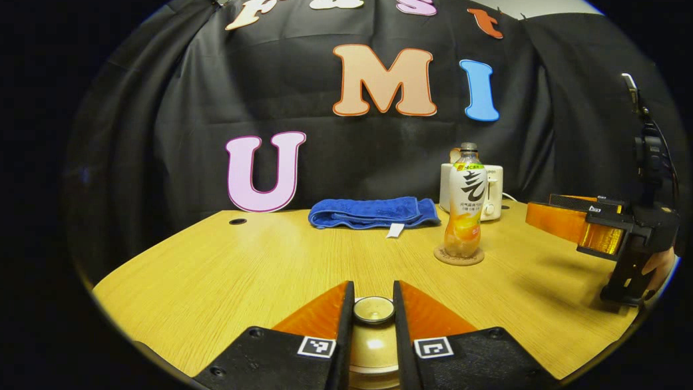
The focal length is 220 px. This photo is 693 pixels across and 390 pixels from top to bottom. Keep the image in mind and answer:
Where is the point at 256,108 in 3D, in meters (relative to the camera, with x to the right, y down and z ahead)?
(-0.341, -0.352, 0.677)

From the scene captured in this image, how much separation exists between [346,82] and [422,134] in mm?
328

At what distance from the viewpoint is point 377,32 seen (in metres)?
0.571

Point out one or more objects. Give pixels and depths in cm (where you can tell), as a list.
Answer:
- teacup lid [374, 310]
- folded blue towel [373, 212]: 55.1 cm
- round coaster [457, 261]: 29.6 cm
- wooden table [230, 268]: 29.8 cm
- water bottle [466, 208]

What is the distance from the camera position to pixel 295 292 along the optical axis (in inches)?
9.77

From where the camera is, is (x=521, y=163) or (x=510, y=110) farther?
(x=521, y=163)

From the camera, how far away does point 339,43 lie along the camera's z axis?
0.580 metres

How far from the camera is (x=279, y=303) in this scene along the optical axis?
0.727 ft

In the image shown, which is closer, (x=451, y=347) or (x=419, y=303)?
(x=451, y=347)

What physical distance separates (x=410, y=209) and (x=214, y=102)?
855 millimetres

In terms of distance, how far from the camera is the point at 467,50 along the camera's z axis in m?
0.574

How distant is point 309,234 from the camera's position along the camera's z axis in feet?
1.579

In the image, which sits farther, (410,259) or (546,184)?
(546,184)

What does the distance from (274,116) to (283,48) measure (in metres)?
0.312

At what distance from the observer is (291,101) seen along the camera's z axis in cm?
66.1

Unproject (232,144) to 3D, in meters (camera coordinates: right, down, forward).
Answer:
(-0.435, -0.209, 0.703)

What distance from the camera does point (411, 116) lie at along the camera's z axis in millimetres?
656

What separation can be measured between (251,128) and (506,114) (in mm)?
1013
